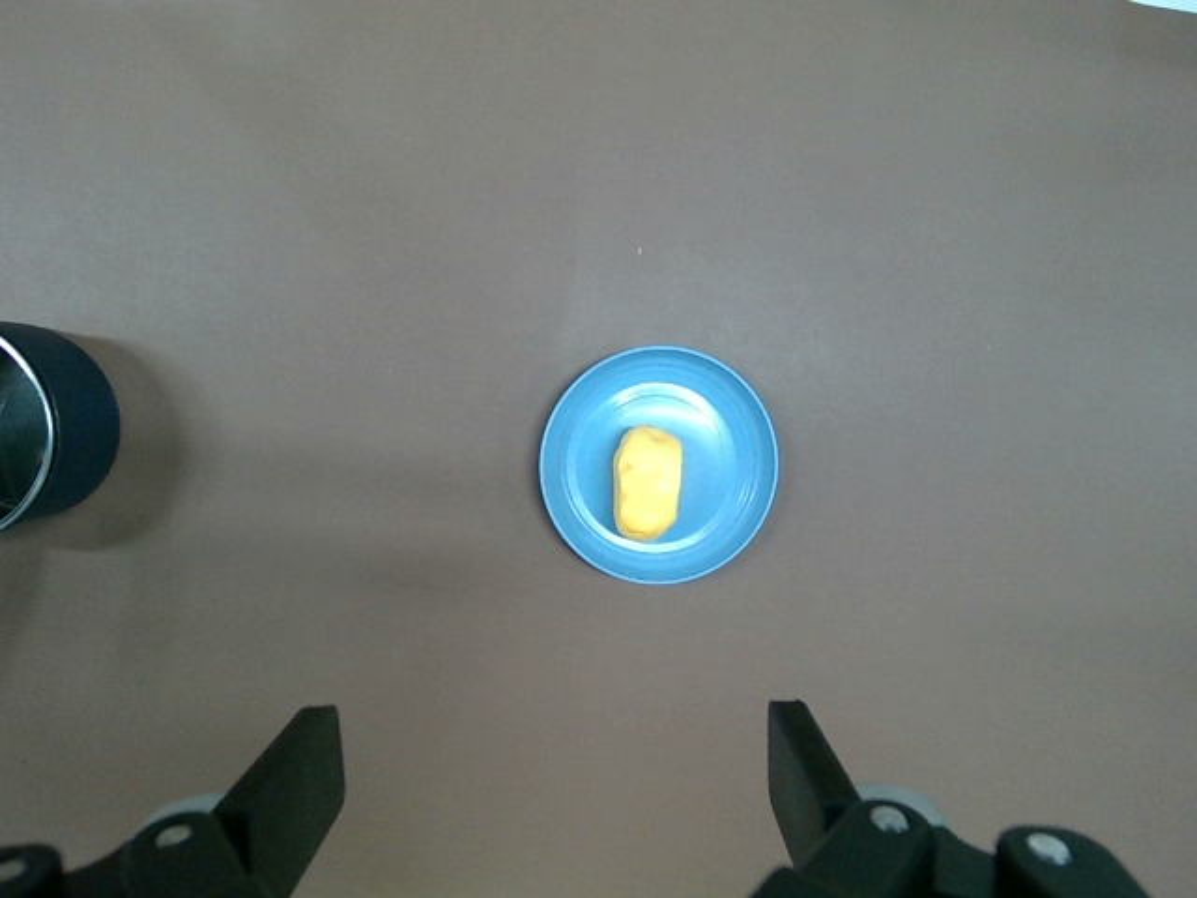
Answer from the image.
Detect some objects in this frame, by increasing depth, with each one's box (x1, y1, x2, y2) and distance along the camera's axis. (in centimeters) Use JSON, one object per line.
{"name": "dark blue cup", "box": [0, 322, 120, 531], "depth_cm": 51.4}
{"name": "blue plate", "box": [539, 346, 778, 584], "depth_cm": 61.2}

